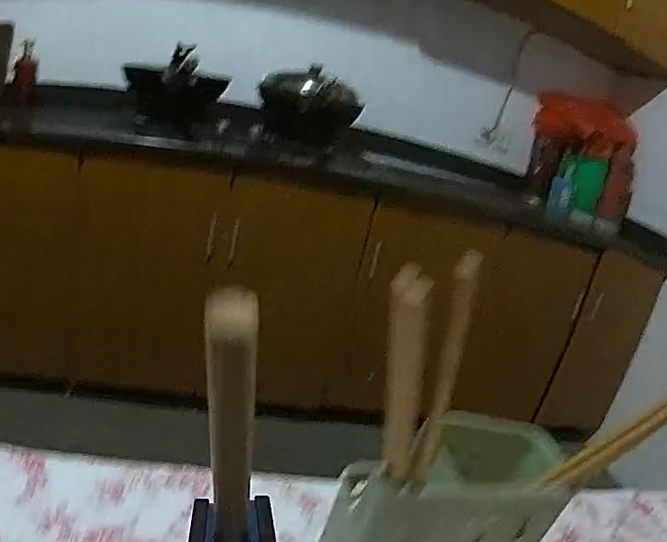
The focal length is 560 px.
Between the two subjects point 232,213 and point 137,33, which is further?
point 137,33

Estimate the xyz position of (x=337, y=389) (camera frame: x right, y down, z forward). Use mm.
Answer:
(14, 351, 1645)

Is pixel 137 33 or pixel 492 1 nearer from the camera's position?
pixel 137 33

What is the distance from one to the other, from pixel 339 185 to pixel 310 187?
0.249 feet

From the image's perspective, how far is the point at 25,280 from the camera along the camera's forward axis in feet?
4.29

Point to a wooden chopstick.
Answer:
(232,404)

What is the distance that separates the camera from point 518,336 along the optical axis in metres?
1.73

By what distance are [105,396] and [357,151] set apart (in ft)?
3.87

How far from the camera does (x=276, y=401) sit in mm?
1611

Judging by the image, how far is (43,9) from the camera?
1.57 meters

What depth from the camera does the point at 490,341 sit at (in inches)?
67.21

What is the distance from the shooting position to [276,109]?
159.0 cm

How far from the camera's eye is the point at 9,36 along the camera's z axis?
1.53 meters

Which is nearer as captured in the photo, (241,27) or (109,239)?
(109,239)

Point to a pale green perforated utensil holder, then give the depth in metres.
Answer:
[443,530], 0.268 metres

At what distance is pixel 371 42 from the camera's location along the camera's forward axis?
188.9 cm

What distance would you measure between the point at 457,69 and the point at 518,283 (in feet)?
2.81

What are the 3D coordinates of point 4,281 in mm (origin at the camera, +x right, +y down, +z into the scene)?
(-855, 1, 1292)

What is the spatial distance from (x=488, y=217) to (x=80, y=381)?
49.29 inches
